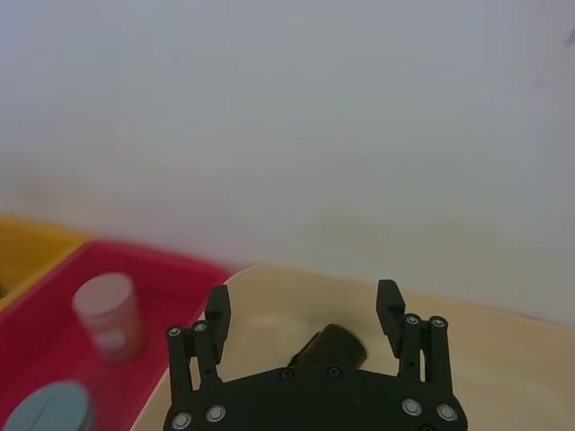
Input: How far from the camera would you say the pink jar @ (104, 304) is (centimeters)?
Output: I'd estimate 31 centimeters.
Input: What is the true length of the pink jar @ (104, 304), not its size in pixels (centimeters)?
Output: Approximately 9 centimeters.
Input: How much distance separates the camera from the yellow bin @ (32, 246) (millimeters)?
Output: 429 millimeters, roughly.
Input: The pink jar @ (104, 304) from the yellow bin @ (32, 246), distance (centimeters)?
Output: ~19 centimeters
